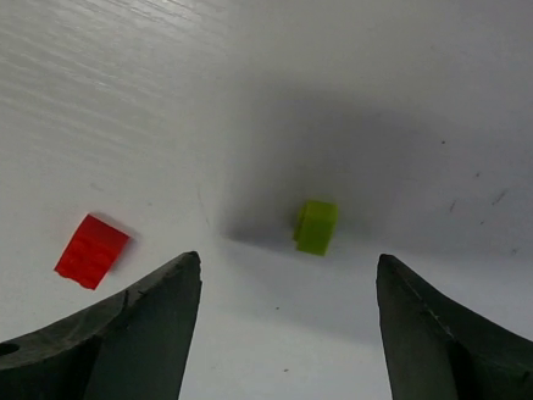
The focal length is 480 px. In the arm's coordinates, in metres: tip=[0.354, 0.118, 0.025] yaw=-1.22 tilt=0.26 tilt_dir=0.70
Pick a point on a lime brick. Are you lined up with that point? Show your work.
Lime brick: at (316, 226)
Going straight down, the gripper lands at: (291, 237)
Error right in the picture ≈ 0.009 m
Error up in the picture ≈ 0.010 m
Picture right, in the arm's axes = (cos(yaw), sin(yaw)) = (cos(-1.22), sin(-1.22)) = (0.344, -0.939)
Picture up, in the arm's axes = (-sin(yaw), cos(yaw)) = (0.939, 0.344)
Move = error right × picture right + error up × picture up = 0.009 × (0.344, -0.939) + 0.010 × (0.939, 0.344) = (0.012, -0.005) m
Goal = tip + move = (0.354, 0.118) + (0.012, -0.005) = (0.366, 0.113) m
Distance to move = √(0.012² + (-0.005)²) = 0.013 m
Lined up (within 0.02 m)? 0.013 < 0.02, so yes
